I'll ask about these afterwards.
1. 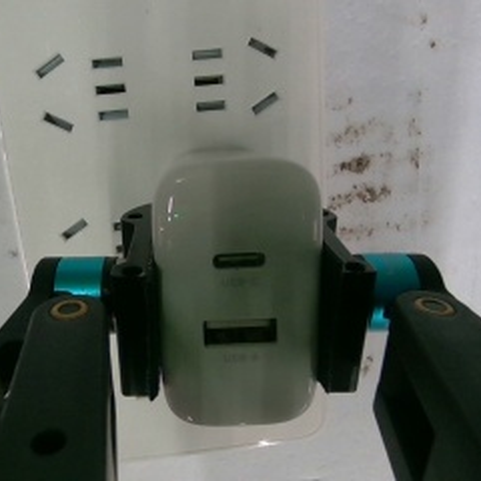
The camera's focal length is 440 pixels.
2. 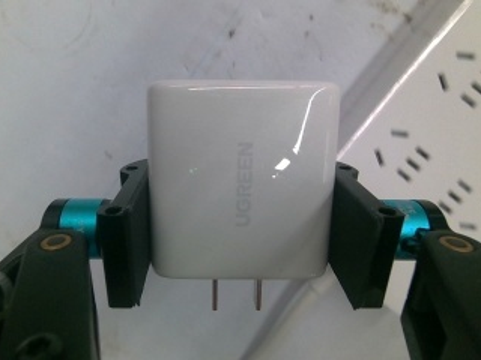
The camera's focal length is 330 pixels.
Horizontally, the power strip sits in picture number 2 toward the right.
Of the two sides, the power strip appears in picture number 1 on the left.
